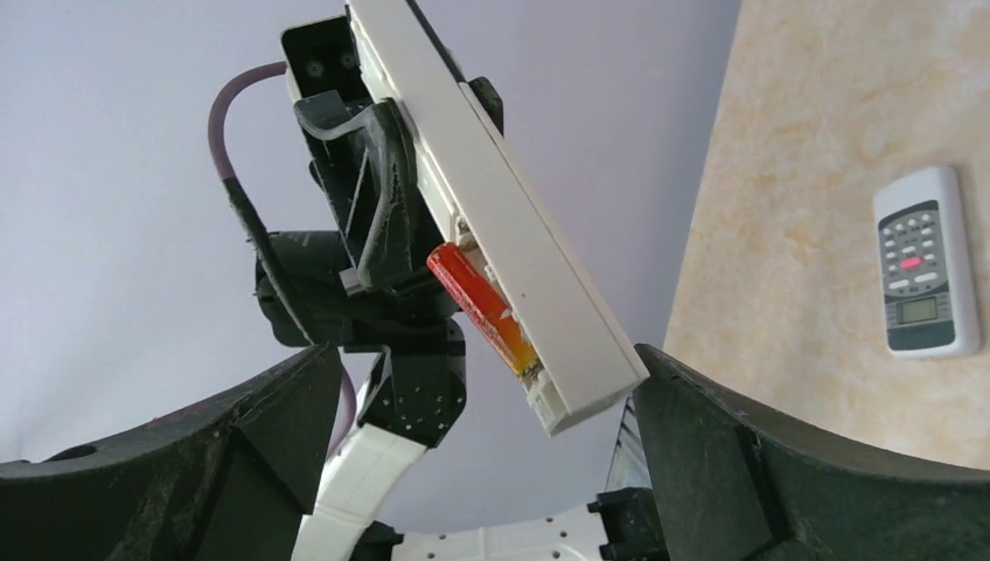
left/right shift for the white remote: 296 millimeters to the right
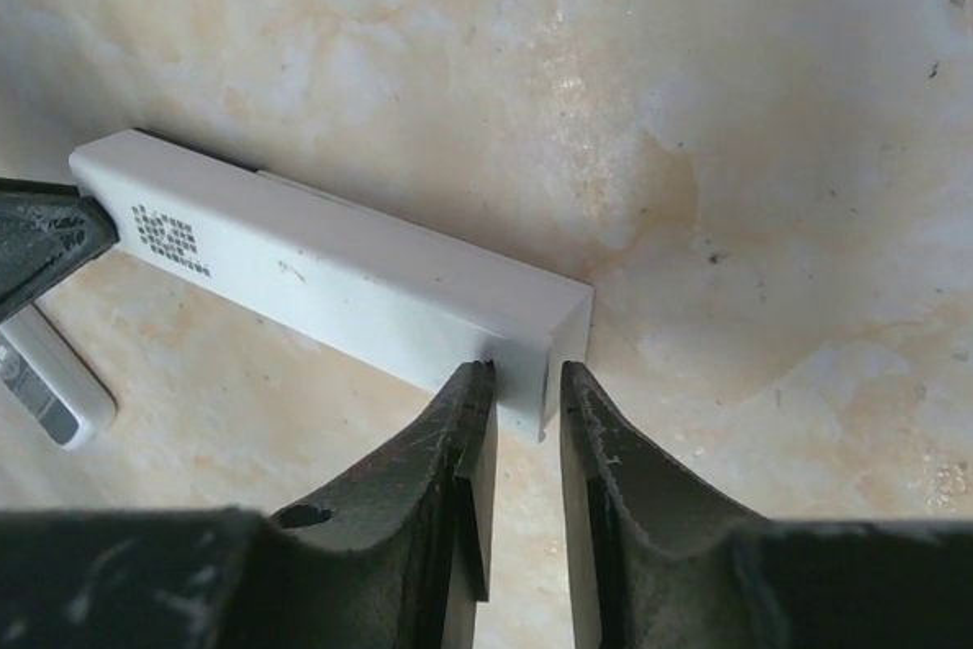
left/right shift for the white rectangular bar at <420, 304>: 22 millimeters to the left
